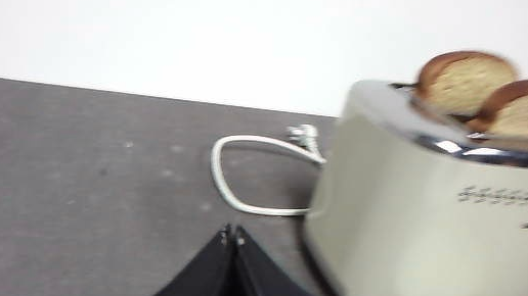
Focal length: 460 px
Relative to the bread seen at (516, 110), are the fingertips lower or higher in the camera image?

In the camera image, the fingertips appear lower than the bread seen at (516, 110).

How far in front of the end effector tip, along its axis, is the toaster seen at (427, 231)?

189 mm along the approach axis.

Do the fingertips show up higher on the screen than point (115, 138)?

No.

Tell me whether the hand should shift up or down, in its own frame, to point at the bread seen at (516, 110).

For pointing at the bread seen at (516, 110), the required vertical shift in the gripper's own frame is down.

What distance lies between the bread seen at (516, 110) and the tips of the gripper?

My estimate: 302 mm.

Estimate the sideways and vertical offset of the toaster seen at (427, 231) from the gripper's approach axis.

To line the gripper up with the toaster seen at (427, 231) in its own frame, it should move 146 mm right and 109 mm down.

